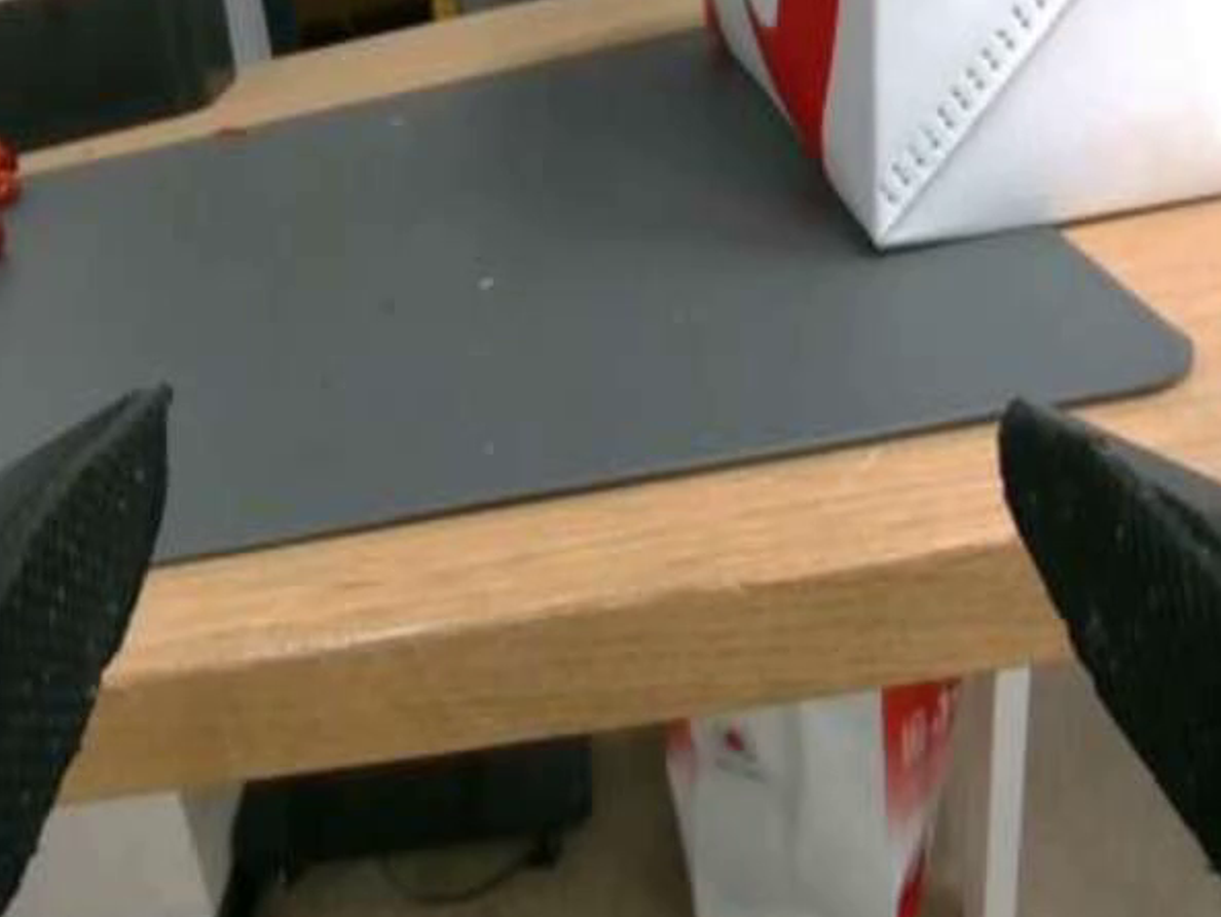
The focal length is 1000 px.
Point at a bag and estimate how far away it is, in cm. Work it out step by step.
Location: (804, 800)
Opposite edges: (669, 775), (931, 831)
Size in pixels = sqrt((931 - 669)^2 + (831 - 775)^2) = 268 px
True size: about 25.5 cm
Distance from the camera = focal length * true size / size in pixels = 1000 * 25.5 / 268 = 95.1 cm
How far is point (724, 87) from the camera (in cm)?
44.4
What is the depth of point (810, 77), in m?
0.304
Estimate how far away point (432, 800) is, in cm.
121.3
